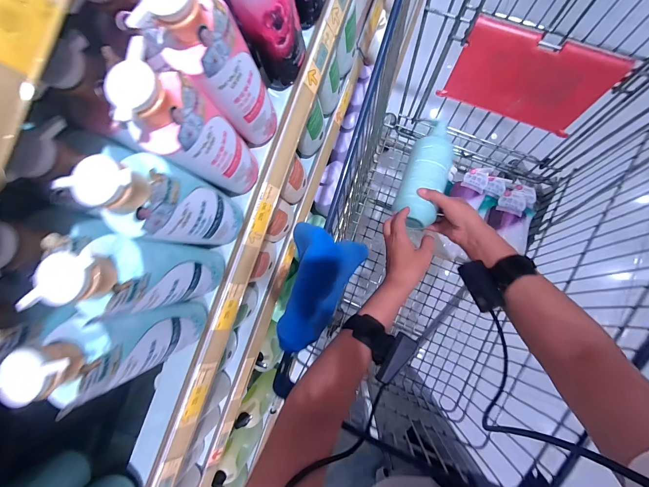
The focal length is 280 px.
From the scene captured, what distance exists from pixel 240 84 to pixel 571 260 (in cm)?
62.8

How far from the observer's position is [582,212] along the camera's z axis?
575 millimetres

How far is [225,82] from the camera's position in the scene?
304 mm

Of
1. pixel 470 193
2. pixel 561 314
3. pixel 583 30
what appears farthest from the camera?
pixel 470 193

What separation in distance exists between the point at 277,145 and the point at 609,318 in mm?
559

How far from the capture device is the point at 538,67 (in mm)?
511

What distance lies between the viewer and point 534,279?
375 millimetres

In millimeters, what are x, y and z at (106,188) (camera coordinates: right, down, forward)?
(-177, -45, 231)

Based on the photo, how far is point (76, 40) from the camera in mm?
248

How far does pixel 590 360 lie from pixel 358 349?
23.9 centimetres

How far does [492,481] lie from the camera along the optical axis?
0.421m

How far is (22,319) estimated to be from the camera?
0.901 feet

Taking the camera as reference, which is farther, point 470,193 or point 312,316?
point 470,193

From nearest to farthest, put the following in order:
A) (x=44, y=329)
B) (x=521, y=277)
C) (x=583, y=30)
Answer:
1. (x=44, y=329)
2. (x=521, y=277)
3. (x=583, y=30)

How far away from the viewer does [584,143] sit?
60.3 cm

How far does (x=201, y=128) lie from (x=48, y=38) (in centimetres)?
11.5

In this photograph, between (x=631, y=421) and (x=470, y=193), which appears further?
(x=470, y=193)

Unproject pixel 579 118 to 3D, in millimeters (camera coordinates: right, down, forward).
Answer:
(502, -245, 558)

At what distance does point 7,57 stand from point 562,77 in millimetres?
736

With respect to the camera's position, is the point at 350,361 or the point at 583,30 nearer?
the point at 350,361

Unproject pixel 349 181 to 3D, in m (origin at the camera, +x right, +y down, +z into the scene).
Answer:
(0.073, -0.179, 0.825)

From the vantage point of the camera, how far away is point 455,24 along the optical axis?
51.0 cm

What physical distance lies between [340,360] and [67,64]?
399 millimetres
